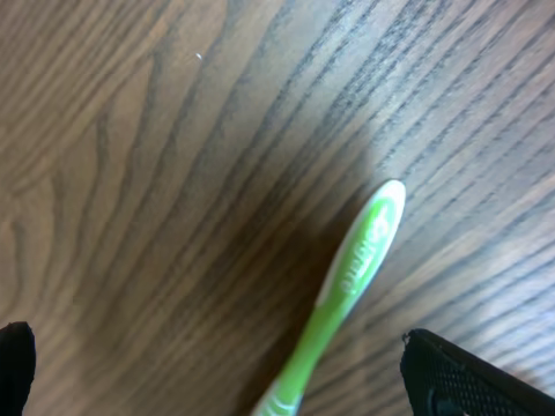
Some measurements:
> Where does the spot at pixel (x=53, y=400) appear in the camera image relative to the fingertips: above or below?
Below
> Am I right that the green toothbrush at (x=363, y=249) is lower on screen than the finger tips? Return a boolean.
False
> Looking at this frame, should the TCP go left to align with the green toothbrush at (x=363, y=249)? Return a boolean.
False
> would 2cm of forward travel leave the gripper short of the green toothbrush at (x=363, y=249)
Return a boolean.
True
